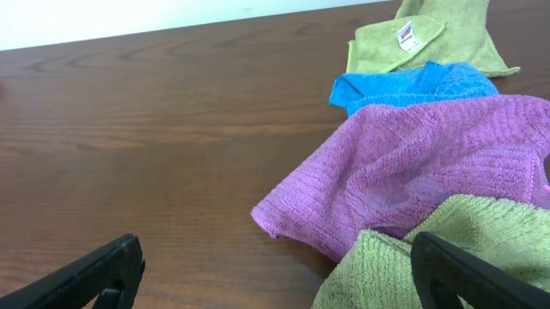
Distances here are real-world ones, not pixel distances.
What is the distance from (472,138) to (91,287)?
0.245 m

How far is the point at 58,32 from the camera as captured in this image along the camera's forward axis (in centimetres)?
62.9

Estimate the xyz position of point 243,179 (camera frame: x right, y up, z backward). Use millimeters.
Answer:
(-29, -27, -282)

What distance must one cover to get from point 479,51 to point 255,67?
0.299 m

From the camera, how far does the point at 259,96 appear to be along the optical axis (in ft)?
1.227

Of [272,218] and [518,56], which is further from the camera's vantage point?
[518,56]

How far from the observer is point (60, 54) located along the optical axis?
56.9cm

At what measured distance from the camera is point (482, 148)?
0.671 ft

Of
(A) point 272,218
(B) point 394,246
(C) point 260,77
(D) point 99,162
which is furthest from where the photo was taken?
(C) point 260,77

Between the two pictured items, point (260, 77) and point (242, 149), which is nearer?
point (242, 149)

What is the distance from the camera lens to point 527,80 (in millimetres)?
321

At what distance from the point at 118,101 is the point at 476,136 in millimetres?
444

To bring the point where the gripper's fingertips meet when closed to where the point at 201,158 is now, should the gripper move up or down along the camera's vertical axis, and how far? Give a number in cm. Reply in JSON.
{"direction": "up", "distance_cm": 2.9}

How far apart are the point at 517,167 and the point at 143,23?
2.201 ft

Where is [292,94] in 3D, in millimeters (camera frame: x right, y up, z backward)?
(26, 77, -366)

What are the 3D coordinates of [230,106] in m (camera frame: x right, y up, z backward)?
(-0.055, 0.061, -0.368)

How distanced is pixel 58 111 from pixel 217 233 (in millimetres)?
356

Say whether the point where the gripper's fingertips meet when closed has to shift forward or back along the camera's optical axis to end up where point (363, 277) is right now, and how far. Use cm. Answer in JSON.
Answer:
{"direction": "forward", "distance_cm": 4.9}

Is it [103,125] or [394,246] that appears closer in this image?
[394,246]

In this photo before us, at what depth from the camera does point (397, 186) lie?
20.0 cm

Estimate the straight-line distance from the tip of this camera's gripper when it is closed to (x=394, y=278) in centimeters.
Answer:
7.9

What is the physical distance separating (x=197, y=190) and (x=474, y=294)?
0.815ft

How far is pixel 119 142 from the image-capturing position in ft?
1.153

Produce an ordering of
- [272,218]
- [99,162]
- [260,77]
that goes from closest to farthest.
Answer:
[272,218] < [99,162] < [260,77]

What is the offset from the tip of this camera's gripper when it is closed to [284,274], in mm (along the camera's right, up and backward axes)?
(10, -59, -120)

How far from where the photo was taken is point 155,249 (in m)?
0.244

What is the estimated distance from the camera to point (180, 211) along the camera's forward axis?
267mm
